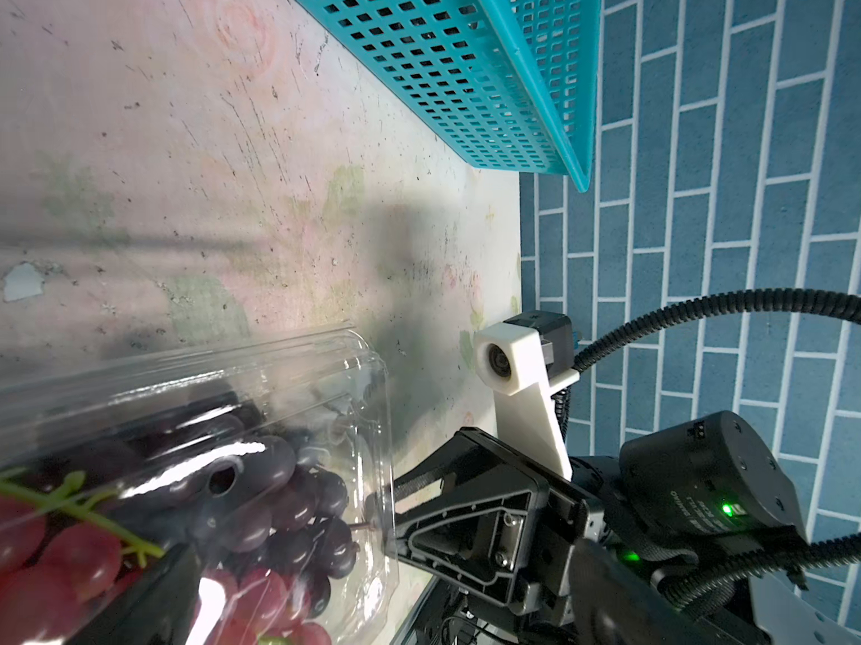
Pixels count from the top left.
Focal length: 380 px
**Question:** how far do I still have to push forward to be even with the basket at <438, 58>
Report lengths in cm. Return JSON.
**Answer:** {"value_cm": 19.3}

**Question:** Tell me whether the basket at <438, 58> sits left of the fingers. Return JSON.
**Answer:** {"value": false}

